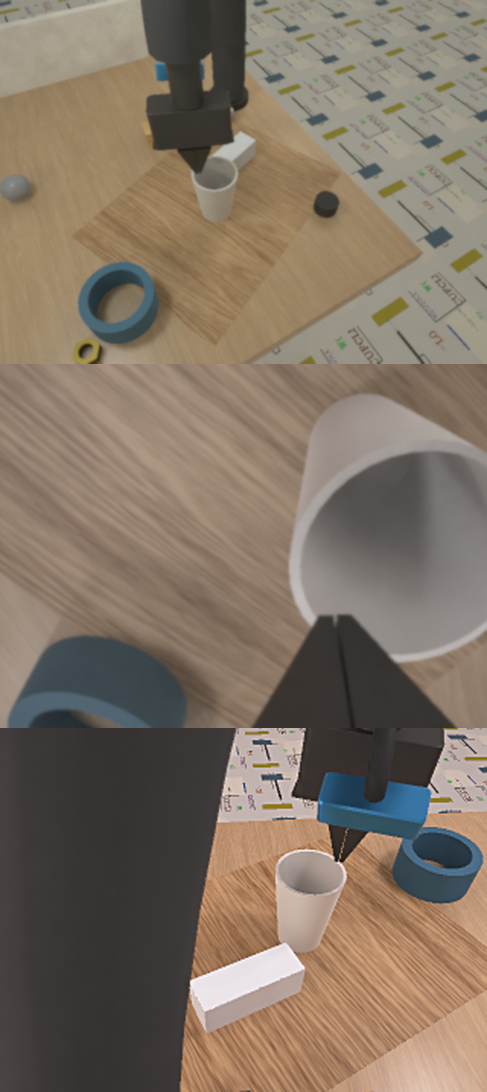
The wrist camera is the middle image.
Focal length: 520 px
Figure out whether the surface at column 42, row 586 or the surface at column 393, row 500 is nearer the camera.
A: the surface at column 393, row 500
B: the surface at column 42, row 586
A: the surface at column 393, row 500
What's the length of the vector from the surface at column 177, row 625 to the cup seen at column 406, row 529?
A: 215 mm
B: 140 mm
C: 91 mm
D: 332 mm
B: 140 mm
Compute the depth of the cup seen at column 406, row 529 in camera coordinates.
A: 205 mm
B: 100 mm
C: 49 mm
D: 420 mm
A: 205 mm
